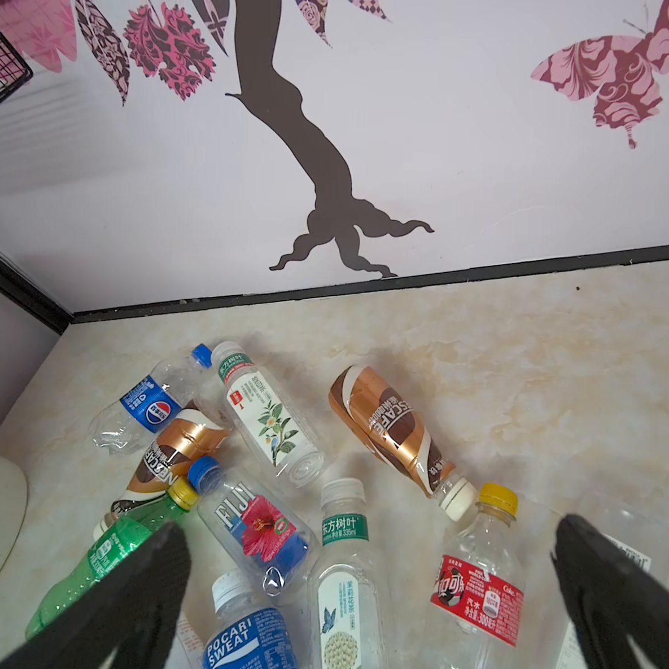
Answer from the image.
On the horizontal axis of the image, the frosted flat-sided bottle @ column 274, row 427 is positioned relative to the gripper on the left.
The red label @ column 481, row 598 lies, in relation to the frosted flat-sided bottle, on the right side of it in the image.
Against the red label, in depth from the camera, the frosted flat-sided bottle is farther.
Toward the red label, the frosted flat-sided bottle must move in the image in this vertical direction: down.
